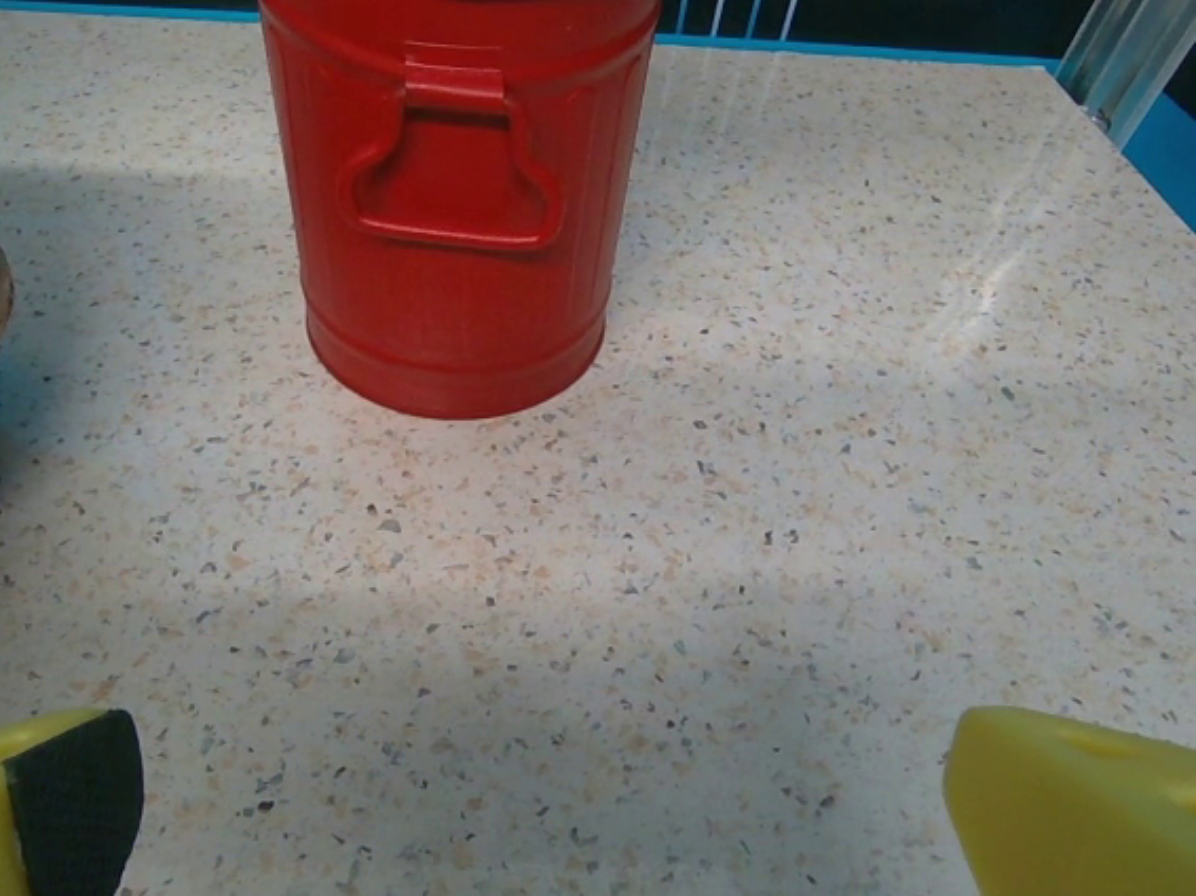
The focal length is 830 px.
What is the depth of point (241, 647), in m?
0.181
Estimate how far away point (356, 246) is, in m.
0.191
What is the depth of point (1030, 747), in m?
0.078
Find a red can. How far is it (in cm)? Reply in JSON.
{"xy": [457, 113], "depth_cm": 15.8}
